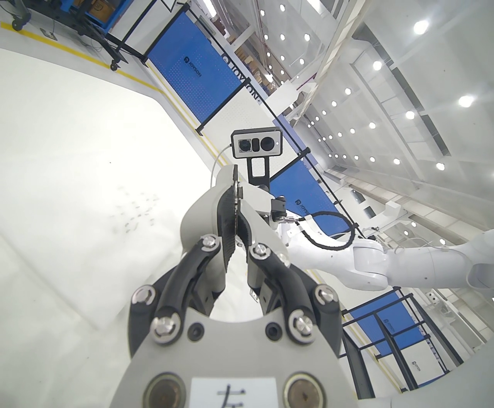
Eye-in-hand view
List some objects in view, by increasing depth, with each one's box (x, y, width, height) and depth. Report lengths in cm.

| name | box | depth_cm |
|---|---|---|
| white partition panel | [110, 0, 71, 54] | 254.5 |
| blue partition panel | [149, 13, 91, 109] | 288.7 |
| white partition panel | [203, 88, 94, 92] | 303.4 |
| blue partition panel | [270, 161, 78, 74] | 314.6 |
| blue partition panel | [351, 292, 73, 64] | 318.3 |
| white partition panel | [383, 341, 61, 44] | 343.3 |

